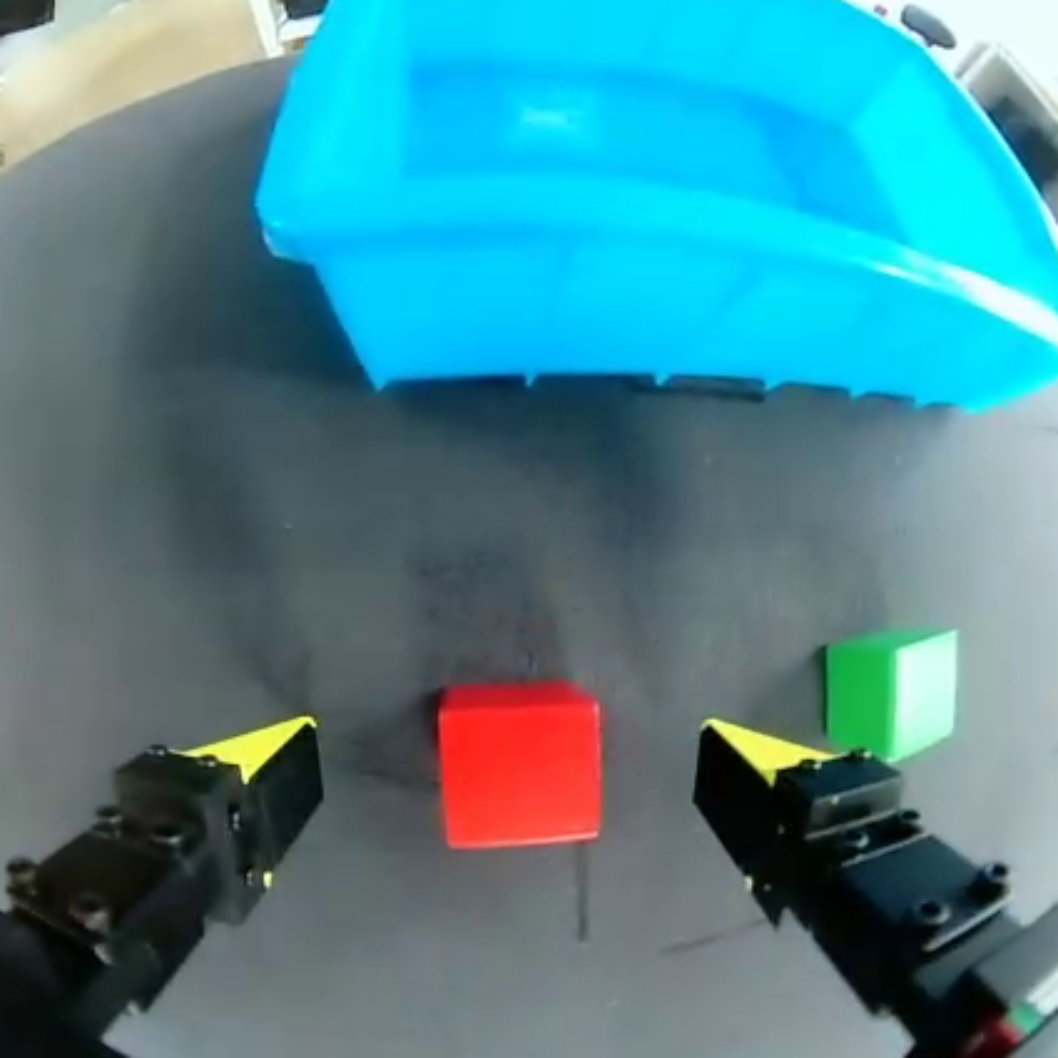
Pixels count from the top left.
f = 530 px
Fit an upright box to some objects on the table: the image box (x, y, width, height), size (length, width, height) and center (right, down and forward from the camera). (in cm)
1. red cube: [438, 682, 164, 167], [3.1, 2.9, 2.8], [-0.2, 4.8, 10.3] cm

